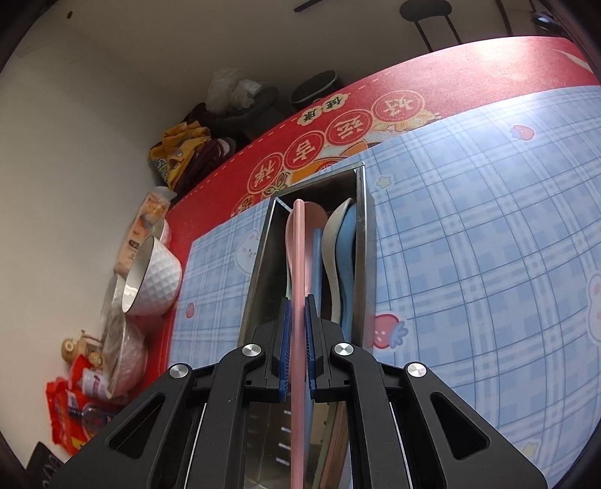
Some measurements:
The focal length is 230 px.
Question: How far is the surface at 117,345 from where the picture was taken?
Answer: About 28.6cm

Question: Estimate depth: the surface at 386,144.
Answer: About 21.4cm

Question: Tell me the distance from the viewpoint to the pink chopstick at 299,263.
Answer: About 13.4cm

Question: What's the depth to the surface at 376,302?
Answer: About 15.4cm

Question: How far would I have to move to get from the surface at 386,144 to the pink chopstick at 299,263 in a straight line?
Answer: About 17.2cm

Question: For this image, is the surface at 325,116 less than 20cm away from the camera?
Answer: Nope

